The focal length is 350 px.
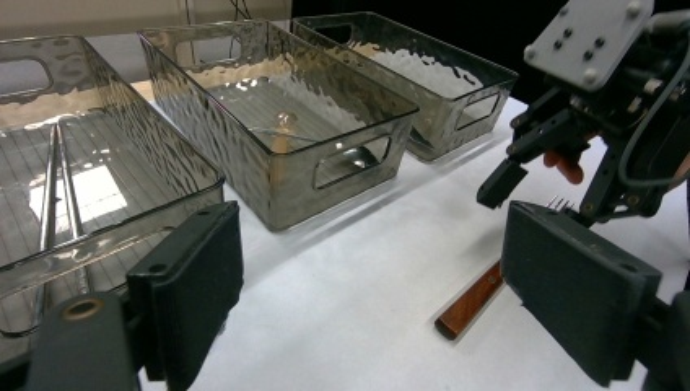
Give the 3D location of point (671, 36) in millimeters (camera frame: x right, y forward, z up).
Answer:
(162, 174, 79)

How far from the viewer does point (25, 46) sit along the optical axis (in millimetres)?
307

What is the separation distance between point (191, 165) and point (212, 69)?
0.249 m

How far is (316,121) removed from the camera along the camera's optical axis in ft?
1.371

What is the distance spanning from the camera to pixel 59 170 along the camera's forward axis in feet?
0.967

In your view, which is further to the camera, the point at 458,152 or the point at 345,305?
the point at 458,152

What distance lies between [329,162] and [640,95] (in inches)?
9.65

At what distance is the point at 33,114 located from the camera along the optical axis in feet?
1.111

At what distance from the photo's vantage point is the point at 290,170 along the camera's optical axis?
0.244 m

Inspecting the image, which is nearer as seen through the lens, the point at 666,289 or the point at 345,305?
the point at 345,305

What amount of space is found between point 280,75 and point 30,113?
0.265 m

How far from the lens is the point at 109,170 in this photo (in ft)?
0.998

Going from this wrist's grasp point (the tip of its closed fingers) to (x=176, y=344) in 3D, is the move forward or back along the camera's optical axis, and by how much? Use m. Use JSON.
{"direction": "back", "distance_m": 0.049}

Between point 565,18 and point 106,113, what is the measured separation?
0.408 metres

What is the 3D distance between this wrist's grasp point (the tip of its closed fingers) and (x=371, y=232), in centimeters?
18.5

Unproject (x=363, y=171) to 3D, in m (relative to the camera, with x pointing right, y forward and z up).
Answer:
(0.016, 0.309, 0.021)

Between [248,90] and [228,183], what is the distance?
191 mm

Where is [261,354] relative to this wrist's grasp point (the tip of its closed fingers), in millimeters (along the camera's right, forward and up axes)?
(-59, 94, -86)

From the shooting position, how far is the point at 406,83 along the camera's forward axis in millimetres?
365

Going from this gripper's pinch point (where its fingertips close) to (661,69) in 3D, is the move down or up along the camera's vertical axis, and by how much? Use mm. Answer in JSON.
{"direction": "up", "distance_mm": 73}

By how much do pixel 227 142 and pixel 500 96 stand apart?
31.8 centimetres

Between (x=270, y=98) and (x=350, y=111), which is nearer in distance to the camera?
(x=350, y=111)

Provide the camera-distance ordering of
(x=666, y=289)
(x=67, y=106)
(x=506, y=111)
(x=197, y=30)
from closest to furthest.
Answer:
(x=666, y=289) < (x=67, y=106) < (x=197, y=30) < (x=506, y=111)

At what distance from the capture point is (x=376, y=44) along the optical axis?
0.566 meters

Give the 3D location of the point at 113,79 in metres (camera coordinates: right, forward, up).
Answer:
(-0.199, 0.300, 0.100)

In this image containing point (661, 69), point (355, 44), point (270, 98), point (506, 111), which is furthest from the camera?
point (355, 44)

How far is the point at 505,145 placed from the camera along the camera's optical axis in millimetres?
444
